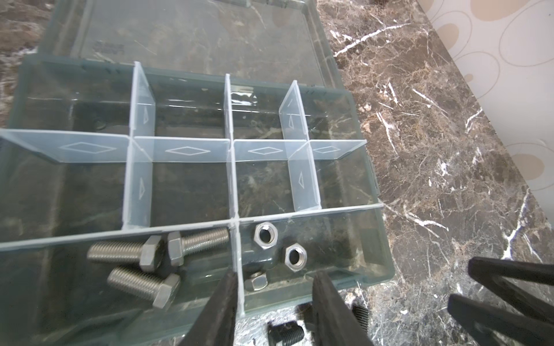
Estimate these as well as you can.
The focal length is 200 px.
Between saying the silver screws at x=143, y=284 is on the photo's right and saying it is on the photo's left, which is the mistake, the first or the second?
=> The first.
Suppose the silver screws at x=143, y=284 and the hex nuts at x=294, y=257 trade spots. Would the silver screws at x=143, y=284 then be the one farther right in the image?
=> Yes.
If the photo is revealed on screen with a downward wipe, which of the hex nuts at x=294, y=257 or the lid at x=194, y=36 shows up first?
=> The lid.
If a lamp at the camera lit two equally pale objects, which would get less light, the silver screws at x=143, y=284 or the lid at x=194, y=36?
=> The lid.
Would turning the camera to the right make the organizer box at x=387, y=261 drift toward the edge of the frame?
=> No.
